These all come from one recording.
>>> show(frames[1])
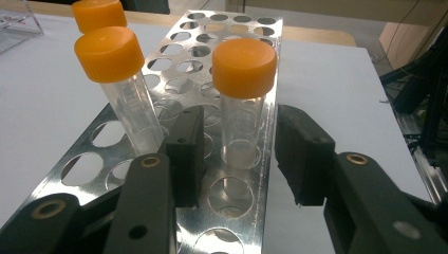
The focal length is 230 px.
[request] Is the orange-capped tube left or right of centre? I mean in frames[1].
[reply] left
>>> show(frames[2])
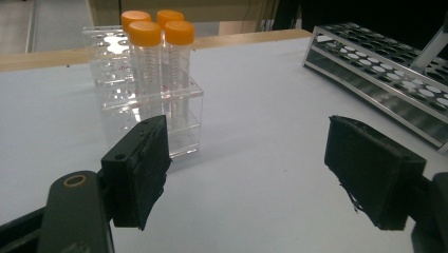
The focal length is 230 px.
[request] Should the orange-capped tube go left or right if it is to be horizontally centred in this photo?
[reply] right
